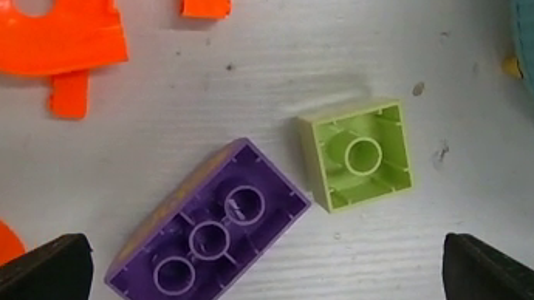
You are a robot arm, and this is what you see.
Direction in the image for moving the lime square brick at pixel x=356, y=153 to the long purple brick at pixel x=208, y=235? Answer up or down.
down
Does shifting the gripper rightward move it away from the lime square brick at pixel x=356, y=153? Write 1 for yes and 0 for no.
0
Relative to the lime square brick at pixel x=356, y=153, is the long purple brick at pixel x=208, y=235 on the left or the right in the image?
left
